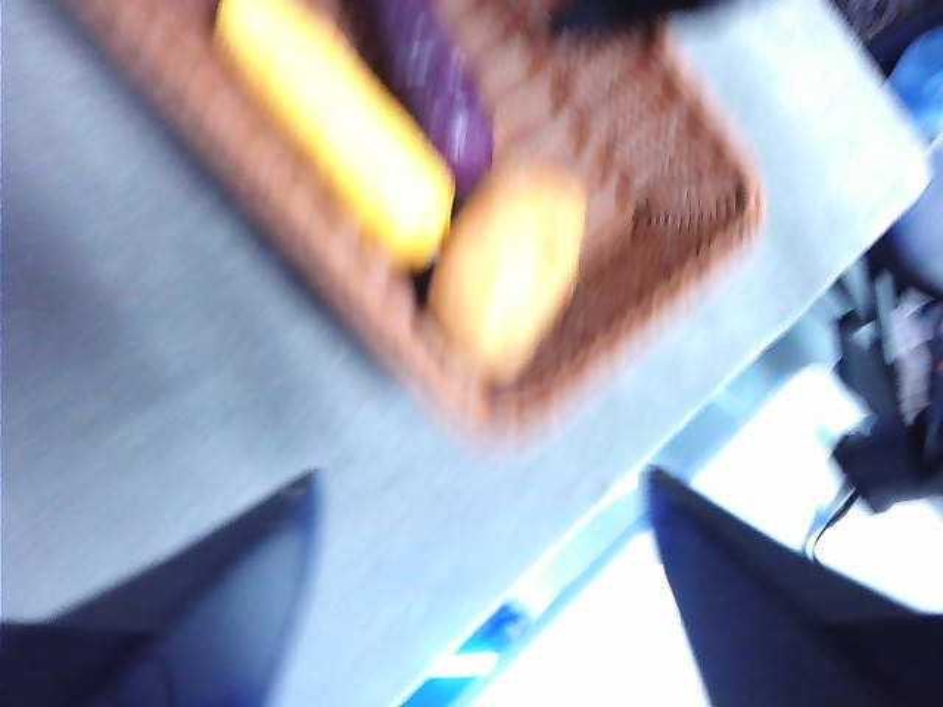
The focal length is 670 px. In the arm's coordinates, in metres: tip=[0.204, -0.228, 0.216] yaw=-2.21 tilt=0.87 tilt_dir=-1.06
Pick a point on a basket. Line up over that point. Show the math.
Basket: pixel (649, 223)
Going straight down, the gripper lands at: (283, 580)
Gap right in the picture ≈ 0.174 m
Gap up in the picture ≈ 0.200 m
Picture right, in the arm's axes = (cos(yaw), sin(yaw)) = (cos(-2.21), sin(-2.21)) = (-0.597, -0.803)
Picture up, in the arm's axes = (-sin(yaw), cos(yaw)) = (0.803, -0.597)
Move = gap right × picture right + gap up × picture up = 0.174 × (-0.597, -0.803) + 0.200 × (0.803, -0.597) = (0.057, -0.259) m
Goal = tip + move = (0.204, -0.228) + (0.057, -0.259) = (0.261, -0.487) m
Distance to move = √(0.057² + (-0.259)²) = 0.265 m
Lined up already (within 0.02 m)? 0.265 ≥ 0.02, so no
